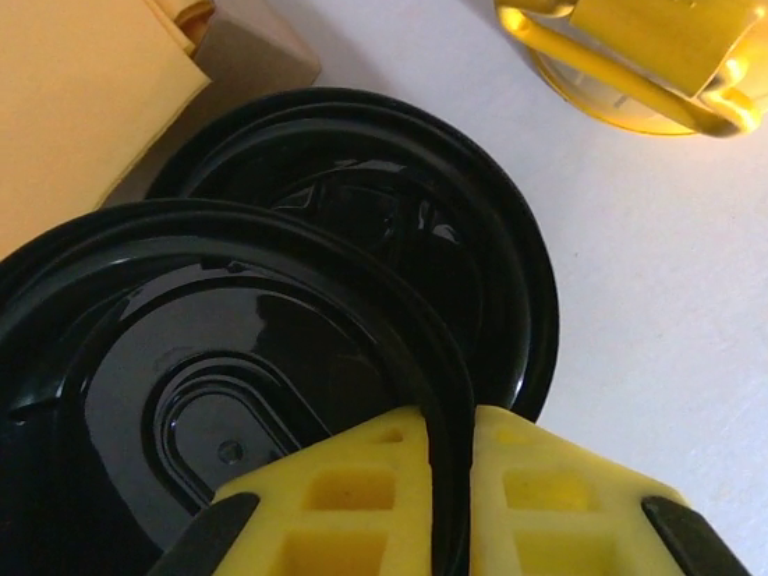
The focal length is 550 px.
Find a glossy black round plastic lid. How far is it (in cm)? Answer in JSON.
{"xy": [354, 163], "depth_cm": 11.0}
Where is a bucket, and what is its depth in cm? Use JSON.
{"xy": [673, 28], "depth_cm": 6.2}
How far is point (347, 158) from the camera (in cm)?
10.9
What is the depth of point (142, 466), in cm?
9.9
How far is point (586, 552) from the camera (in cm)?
6.0
